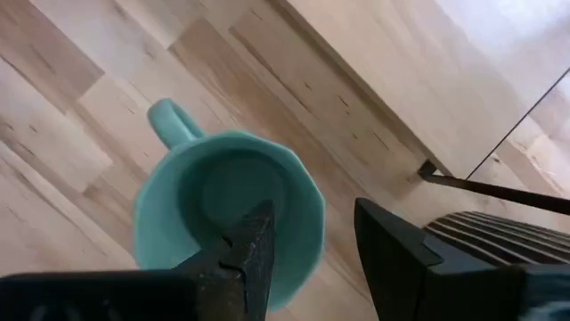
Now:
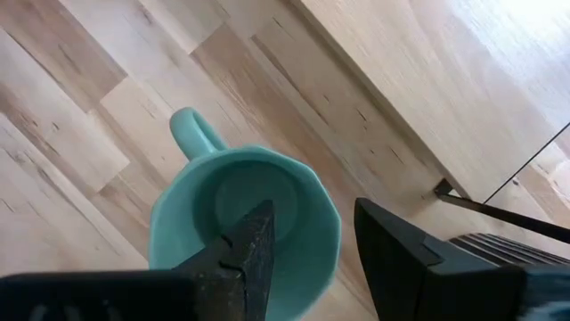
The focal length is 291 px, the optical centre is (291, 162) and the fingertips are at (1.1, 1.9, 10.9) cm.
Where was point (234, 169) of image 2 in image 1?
[218, 158]
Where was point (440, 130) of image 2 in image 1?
[420, 111]
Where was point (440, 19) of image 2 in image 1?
[414, 0]
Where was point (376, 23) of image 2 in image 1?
[351, 7]
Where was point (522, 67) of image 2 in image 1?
[496, 46]
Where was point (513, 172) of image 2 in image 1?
[491, 148]
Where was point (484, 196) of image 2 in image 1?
[465, 172]
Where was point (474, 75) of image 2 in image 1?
[450, 56]
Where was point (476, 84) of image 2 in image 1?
[452, 64]
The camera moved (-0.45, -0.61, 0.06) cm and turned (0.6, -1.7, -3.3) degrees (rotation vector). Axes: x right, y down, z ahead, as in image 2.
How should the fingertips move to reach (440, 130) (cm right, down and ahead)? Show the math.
In image 1: (420, 111)
Lens distortion: small
Corrected for the turn = (420, 111) rotated by (-0.6, 1.7, 3.3) degrees = (433, 121)
Disparity in y = 121 - 130 = -9 px, too small to triangulate
Depth ≈ 18.8 cm
Right of the camera = (x - centre x) * depth / focal length = (440 - 291) * 18.8 / 291 = 9.6 cm
Down from the camera = (y - centre y) * depth / focal length = (130 - 162) * 18.8 / 291 = -2.1 cm
From the fingertips = (right, down, depth) - fingertips = (9.6, -2.1, 18.8) - (1.1, 1.9, 10.9) = (8.5, -4.0, 7.9) cm
Would closing now pinch that exact spot? no
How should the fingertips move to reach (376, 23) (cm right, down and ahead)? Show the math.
In image 1: (351, 7)
Lens distortion: small
Corrected for the turn = (351, 7) rotated by (-0.6, 1.7, 3.3) degrees = (368, 14)
Disparity in y = 14 - 23 = -9 px, too small to triangulate
Depth ≈ 18.3 cm
Right of the camera = (x - centre x) * depth / focal length = (376 - 291) * 18.3 / 291 = 5.3 cm
Down from the camera = (y - centre y) * depth / focal length = (23 - 162) * 18.3 / 291 = -8.7 cm
From the fingertips = (right, down, depth) - fingertips = (5.3, -8.7, 18.3) - (1.1, 1.9, 10.9) = (4.2, -10.6, 7.4) cm
Would closing now pinch that exact spot? no
